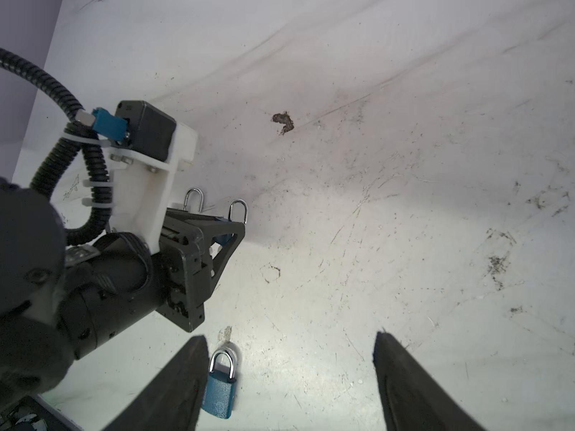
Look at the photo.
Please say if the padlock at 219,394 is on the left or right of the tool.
Left.
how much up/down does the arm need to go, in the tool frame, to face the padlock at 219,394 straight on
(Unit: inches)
Down 7.8in.
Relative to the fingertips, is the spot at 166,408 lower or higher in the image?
Lower.
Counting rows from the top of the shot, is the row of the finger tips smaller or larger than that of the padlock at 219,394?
Smaller.
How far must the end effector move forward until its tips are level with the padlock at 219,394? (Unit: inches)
3.5in.
